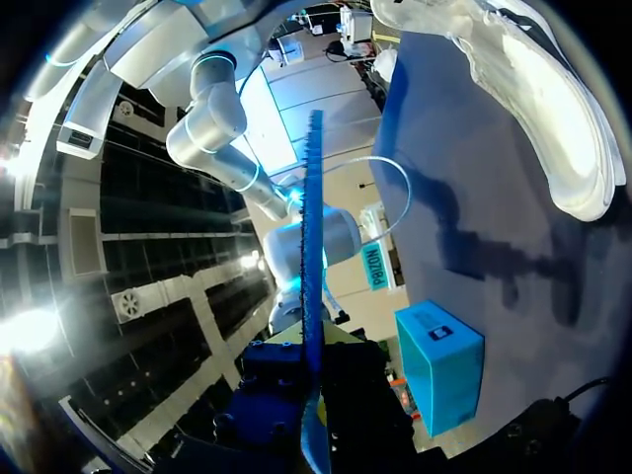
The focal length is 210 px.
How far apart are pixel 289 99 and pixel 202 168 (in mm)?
2221

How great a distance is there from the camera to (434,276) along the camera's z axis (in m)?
0.565

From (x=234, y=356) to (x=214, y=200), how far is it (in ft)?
15.154

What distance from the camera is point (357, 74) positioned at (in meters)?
1.958

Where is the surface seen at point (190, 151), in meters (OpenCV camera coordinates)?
(-0.266, -0.193, 0.359)

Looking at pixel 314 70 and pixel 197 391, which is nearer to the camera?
pixel 314 70

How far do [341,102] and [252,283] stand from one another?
19.081ft

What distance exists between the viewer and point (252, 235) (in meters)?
7.055

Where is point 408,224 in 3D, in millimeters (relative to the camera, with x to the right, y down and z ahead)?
(344, -63, 708)

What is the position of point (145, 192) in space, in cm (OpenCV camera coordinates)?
(-397.5, -117.7, 362.8)

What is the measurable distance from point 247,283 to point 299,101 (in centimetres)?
548.6

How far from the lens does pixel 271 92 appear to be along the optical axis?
1.492 metres

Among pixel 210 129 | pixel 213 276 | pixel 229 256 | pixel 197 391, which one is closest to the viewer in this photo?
pixel 210 129

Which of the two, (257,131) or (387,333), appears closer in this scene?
(257,131)

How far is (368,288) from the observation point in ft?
7.973

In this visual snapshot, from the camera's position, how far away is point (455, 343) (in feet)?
1.126

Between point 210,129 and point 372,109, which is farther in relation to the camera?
point 372,109

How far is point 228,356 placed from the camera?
15.212ft

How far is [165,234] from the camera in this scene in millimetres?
4007

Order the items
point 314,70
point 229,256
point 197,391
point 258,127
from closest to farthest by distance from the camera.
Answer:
point 258,127
point 314,70
point 197,391
point 229,256

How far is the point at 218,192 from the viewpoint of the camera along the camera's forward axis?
6.093 metres

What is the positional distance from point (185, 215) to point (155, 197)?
0.999 m

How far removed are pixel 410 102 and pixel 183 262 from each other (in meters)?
5.283
